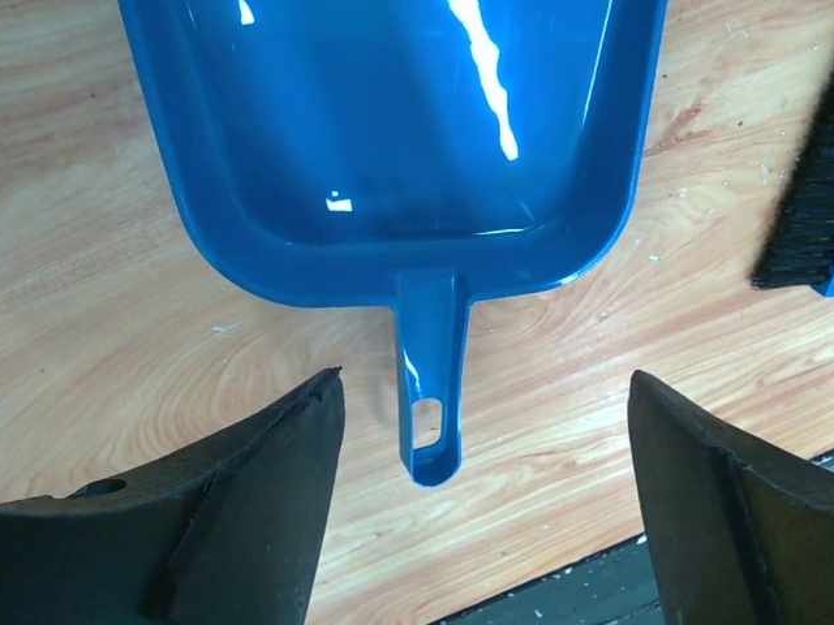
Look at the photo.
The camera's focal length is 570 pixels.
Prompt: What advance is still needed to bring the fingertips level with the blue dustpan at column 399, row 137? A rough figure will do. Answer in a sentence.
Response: The axial distance from the jaws to the blue dustpan at column 399, row 137 is 54 mm.

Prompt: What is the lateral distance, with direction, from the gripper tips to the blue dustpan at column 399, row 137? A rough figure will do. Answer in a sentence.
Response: In the left-right direction, the blue dustpan at column 399, row 137 is displaced from the claw by 24 mm left.

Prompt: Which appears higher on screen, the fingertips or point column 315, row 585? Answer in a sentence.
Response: In the photo, the fingertips appear higher than point column 315, row 585.

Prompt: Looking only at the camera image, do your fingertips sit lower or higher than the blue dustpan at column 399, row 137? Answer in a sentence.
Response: In the camera image, the fingertips appear lower than the blue dustpan at column 399, row 137.

